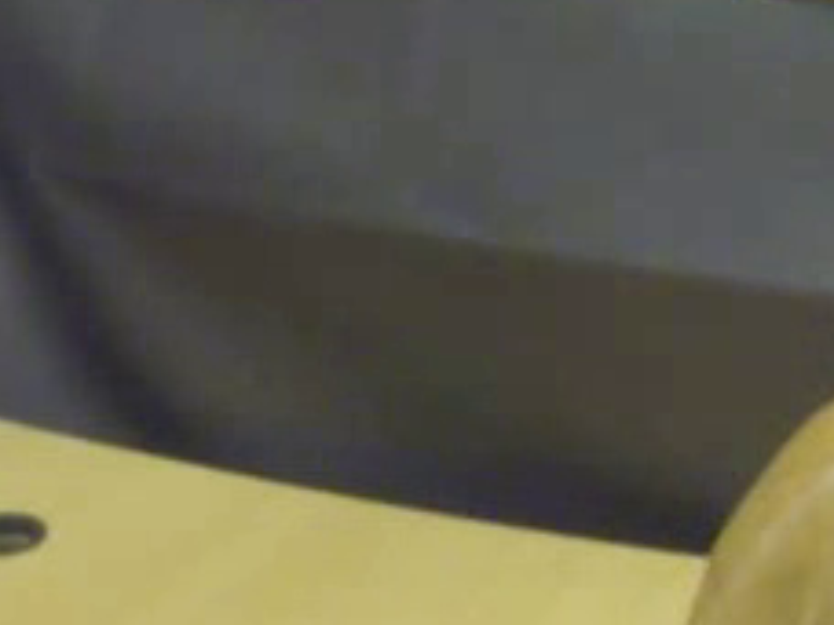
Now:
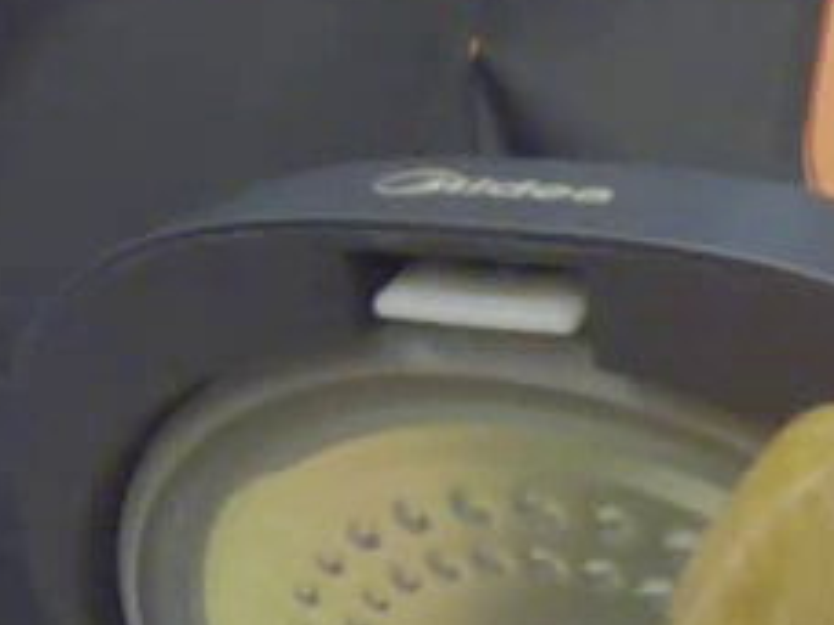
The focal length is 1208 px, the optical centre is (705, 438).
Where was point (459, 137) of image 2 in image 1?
out of view
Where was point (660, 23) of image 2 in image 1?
out of view
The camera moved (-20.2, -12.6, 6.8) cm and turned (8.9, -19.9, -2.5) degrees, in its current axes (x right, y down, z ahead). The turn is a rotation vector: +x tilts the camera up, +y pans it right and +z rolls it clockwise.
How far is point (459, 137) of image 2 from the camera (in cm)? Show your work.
Same point in image 1: out of view, so can't triangulate
Depth ≈ 93.0 cm
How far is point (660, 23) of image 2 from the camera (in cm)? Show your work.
Same point in image 1: out of view, so can't triangulate
Depth ≈ 83.3 cm
